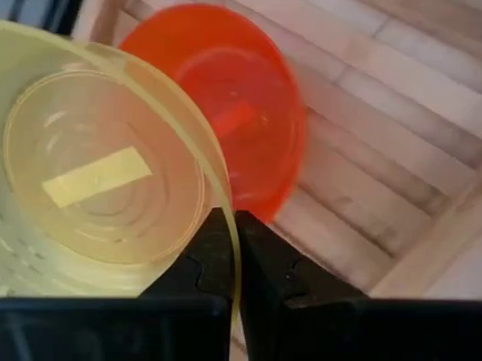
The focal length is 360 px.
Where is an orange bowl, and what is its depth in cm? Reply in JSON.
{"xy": [234, 102], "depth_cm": 20.1}
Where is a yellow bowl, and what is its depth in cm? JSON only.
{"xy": [29, 173], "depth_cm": 13.4}
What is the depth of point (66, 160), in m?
0.130
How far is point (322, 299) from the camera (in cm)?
5.6
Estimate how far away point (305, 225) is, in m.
0.202
